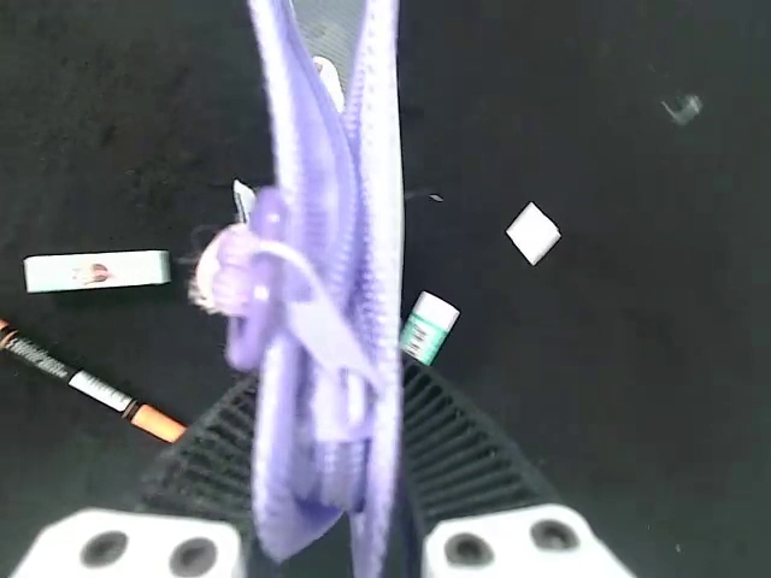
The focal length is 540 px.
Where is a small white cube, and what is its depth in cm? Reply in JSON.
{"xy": [531, 233], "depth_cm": 31.1}
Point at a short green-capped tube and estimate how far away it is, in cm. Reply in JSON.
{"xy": [427, 326], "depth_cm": 28.9}
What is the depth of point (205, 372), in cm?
28.7
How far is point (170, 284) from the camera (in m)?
0.282
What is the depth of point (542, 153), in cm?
30.9
